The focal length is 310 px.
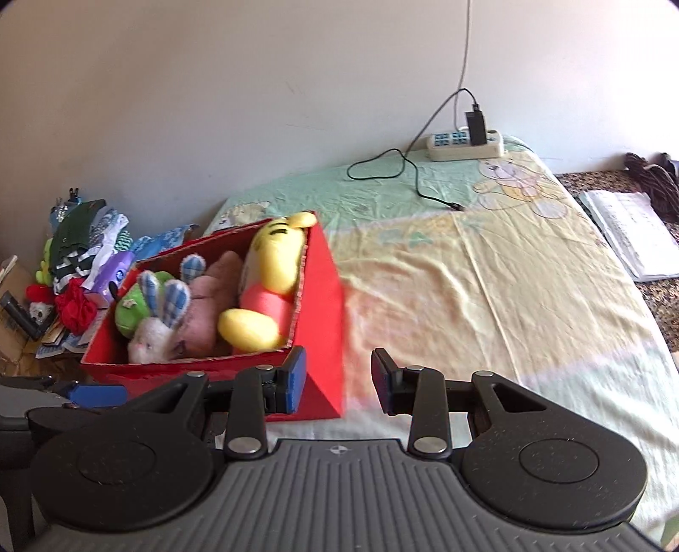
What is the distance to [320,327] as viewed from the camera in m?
0.292

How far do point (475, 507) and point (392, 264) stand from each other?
0.412 meters

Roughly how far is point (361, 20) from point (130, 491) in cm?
73.6

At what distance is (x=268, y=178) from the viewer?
78.2 centimetres

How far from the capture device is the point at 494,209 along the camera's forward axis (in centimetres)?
46.6

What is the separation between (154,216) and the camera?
0.878 m

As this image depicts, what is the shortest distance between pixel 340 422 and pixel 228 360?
136 mm

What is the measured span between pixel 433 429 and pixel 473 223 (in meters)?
0.450

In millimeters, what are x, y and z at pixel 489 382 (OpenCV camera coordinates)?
(45, 33, 85)

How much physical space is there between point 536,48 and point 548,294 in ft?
1.951

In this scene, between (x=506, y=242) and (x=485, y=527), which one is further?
(x=506, y=242)

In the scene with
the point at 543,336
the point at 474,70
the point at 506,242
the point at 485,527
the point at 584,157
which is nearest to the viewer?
the point at 485,527

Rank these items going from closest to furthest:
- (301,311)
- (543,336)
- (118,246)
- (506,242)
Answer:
1. (301,311)
2. (543,336)
3. (506,242)
4. (118,246)

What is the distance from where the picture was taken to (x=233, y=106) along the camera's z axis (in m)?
0.649

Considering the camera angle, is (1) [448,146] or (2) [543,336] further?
(1) [448,146]

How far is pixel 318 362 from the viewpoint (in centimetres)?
26.5

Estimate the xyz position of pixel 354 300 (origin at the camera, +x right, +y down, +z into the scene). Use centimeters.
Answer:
(1.8, 3.2, 41.3)

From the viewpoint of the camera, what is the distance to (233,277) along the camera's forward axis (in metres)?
0.347

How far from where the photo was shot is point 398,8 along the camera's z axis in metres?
0.471

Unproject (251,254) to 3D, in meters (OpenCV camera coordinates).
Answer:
(-0.090, -0.021, 0.311)

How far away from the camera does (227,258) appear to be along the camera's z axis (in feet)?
1.169

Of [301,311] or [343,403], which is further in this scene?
[343,403]

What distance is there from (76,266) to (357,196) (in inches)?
30.21
